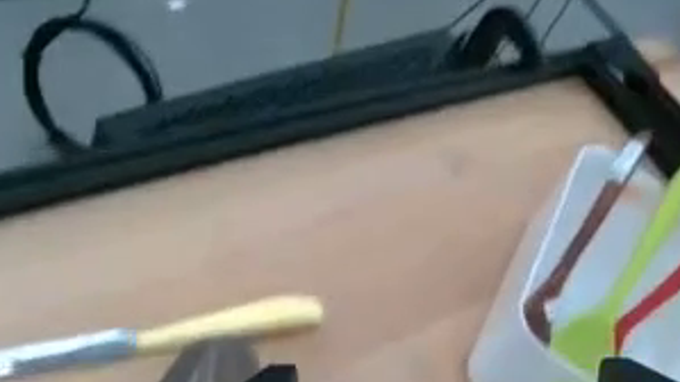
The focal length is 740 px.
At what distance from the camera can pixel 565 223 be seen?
487mm

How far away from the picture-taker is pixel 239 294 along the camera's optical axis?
439 millimetres

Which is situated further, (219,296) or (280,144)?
(280,144)

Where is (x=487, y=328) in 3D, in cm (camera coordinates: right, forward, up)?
(9.5, 46.4, -8.8)

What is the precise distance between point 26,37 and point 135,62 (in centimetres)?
41.4

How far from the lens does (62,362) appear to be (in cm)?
37.9

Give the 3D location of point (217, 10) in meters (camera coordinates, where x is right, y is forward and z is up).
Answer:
(-0.305, 1.907, 0.448)

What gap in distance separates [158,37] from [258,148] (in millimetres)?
1354

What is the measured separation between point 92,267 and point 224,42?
1.487 m

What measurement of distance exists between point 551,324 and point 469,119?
0.210 metres

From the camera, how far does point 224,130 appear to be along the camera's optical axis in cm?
49.0

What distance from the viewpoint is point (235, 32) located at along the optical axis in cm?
187.6

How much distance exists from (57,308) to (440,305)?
23.5 centimetres

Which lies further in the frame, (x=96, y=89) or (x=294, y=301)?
(x=96, y=89)

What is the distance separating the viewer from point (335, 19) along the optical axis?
2066 millimetres

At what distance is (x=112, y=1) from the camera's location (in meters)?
1.798

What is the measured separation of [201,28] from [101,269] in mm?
1503

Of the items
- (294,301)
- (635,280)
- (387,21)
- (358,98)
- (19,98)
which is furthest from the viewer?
(387,21)

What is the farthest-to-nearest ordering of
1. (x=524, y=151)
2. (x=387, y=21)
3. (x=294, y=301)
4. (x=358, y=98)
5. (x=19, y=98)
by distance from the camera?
(x=387, y=21) > (x=19, y=98) > (x=524, y=151) > (x=358, y=98) > (x=294, y=301)

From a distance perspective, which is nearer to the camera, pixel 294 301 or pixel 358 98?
pixel 294 301

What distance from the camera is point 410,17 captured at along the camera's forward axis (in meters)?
2.237

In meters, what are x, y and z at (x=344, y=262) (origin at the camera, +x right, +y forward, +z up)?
(0.003, 0.479, -0.047)

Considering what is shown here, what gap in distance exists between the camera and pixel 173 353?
0.404m
